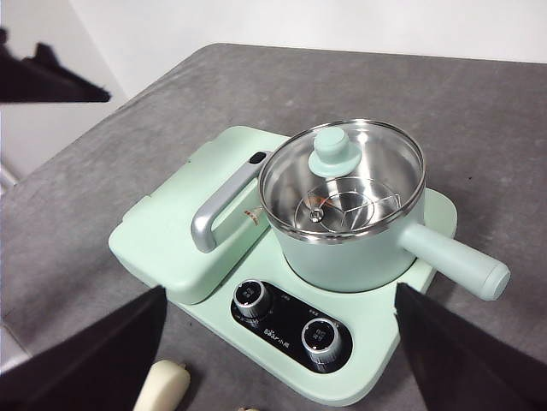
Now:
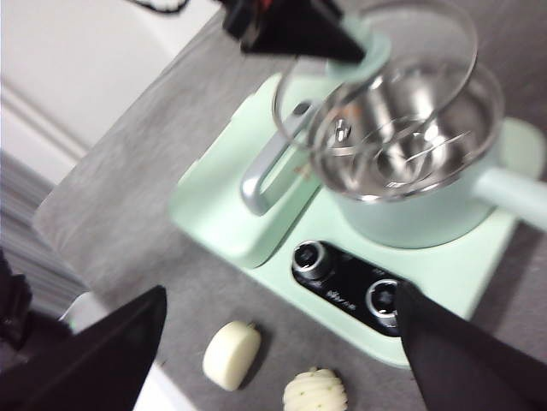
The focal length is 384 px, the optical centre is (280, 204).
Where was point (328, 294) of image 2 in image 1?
[264, 332]
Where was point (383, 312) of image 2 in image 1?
[315, 348]
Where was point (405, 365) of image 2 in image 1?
[333, 400]
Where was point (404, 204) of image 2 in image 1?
[340, 247]
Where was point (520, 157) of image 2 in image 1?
[438, 221]
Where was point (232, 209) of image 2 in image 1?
[179, 244]
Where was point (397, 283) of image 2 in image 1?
[328, 323]
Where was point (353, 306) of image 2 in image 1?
[287, 344]
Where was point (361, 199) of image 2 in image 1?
[304, 240]
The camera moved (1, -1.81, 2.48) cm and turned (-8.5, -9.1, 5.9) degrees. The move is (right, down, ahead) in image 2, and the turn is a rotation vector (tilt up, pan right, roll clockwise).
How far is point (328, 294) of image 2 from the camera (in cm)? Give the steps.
Match in image 1: (264, 332)
Lens distortion: small
With the camera's turn undone = (264, 332) rotated by (8.5, 9.1, -5.9) degrees = (335, 270)
Disparity in y = 270 − 294 = -24 px
Pixels from centre = 270 − 204 = 66 px
Depth = (focal length × move down − pixels from centre × move ahead) ÷ disparity = (384 × (-1.81) − 66 × 2.48) ÷ (-24) = (-695.04 − 163.68) ÷ (-24) = -858.72 ÷ (-24) = 35.8 cm
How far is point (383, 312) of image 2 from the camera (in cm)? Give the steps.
Match in image 1: (315, 348)
Lens distortion: small
With the camera's turn undone = (315, 348) rotated by (8.5, 9.1, -5.9) degrees = (387, 282)
Disparity in y = 282 − 312 = -30 px
Pixels from centre = 282 − 204 = 78 px
Depth = (focal length × move down − pixels from centre × move ahead) ÷ disparity = (384 × (-1.81) − 78 × 2.48) ÷ (-30) = (-695.04 − 193.44) ÷ (-30) = -888.48 ÷ (-30) = 29.6 cm
